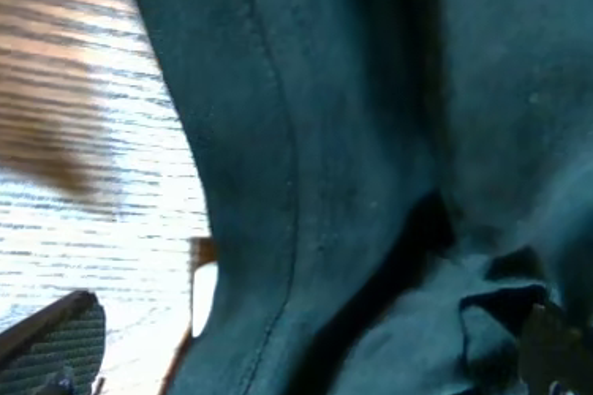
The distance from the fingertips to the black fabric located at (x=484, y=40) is 6.4 centimetres.
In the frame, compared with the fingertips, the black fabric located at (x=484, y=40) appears higher.
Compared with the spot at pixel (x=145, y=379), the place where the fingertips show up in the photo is higher.
